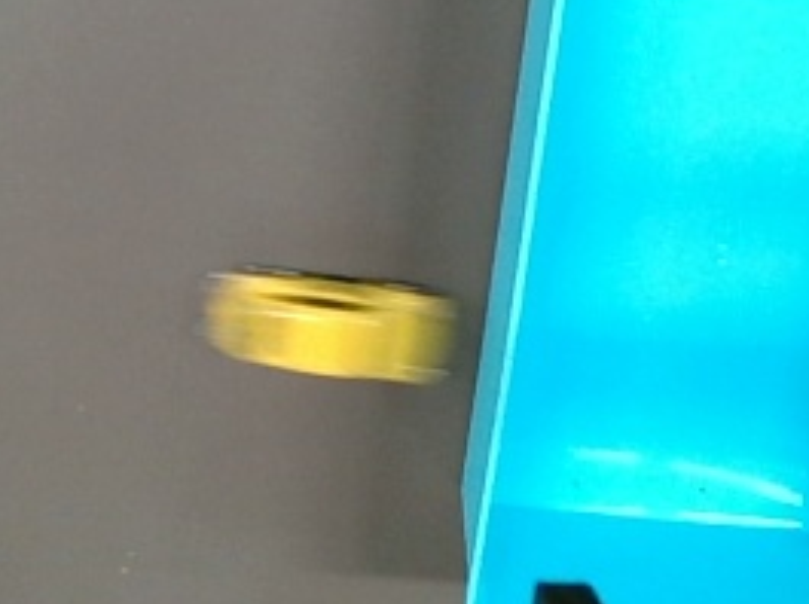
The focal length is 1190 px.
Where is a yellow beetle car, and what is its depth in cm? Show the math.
Pixel: (325, 324)
Endpoints: (205, 311), (450, 339)
Span in the image = sqrt((450 - 205)^2 + (339 - 311)^2) = 247 px
Actual span: about 12.5 cm
Distance from the camera = focal length * actual span / span in the image = 1190 * 12.5 / 247 = 60.2 cm
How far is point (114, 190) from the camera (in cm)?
58.5
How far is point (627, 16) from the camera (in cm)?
55.9
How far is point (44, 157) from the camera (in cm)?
58.2
